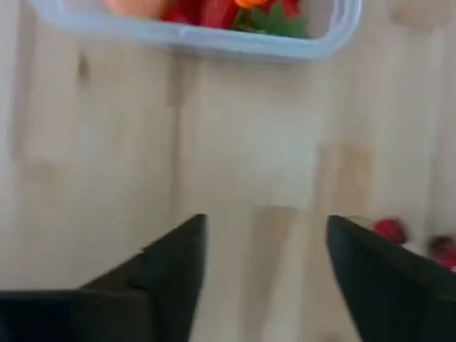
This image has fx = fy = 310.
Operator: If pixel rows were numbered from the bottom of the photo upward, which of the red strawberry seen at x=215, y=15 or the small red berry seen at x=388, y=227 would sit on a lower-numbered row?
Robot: the small red berry
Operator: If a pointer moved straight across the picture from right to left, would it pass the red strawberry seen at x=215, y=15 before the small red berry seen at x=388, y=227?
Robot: no
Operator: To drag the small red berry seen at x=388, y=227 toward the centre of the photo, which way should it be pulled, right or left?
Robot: left
